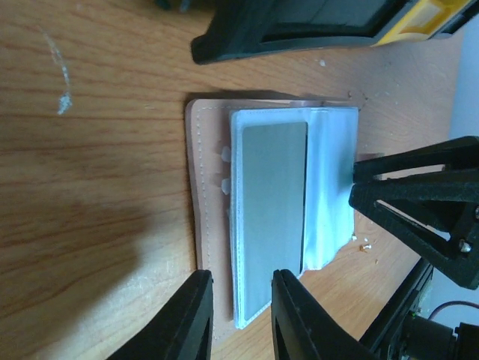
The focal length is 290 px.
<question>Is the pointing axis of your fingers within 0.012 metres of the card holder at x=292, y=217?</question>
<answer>no</answer>
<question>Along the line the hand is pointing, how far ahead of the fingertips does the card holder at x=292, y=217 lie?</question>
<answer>0.057 metres</answer>
